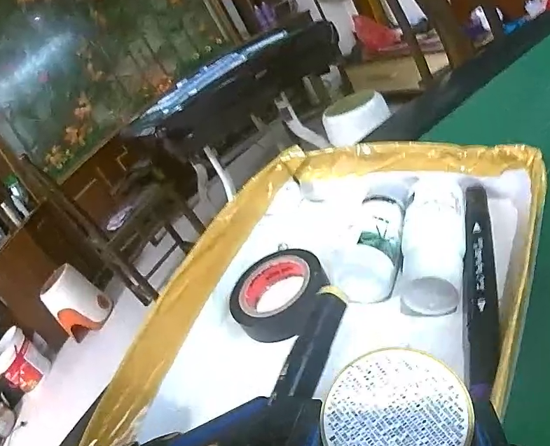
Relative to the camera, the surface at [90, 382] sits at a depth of 1.94 meters.
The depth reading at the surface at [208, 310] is 0.23 meters.
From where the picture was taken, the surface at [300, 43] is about 1.69 meters away.
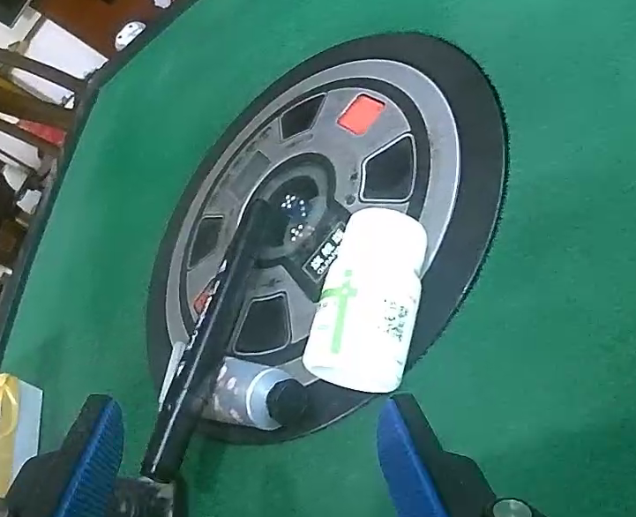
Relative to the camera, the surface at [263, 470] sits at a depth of 0.19 meters.
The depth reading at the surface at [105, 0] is 2.21 meters.
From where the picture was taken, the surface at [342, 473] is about 0.17 meters away.
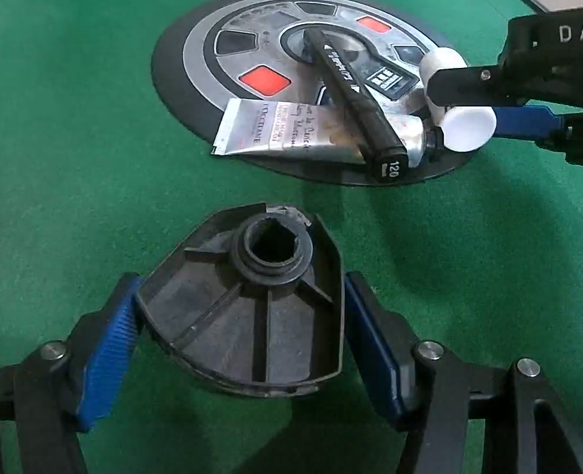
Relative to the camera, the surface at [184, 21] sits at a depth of 0.23 meters.
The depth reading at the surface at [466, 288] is 0.15 meters.
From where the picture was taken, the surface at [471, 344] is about 0.13 meters away.
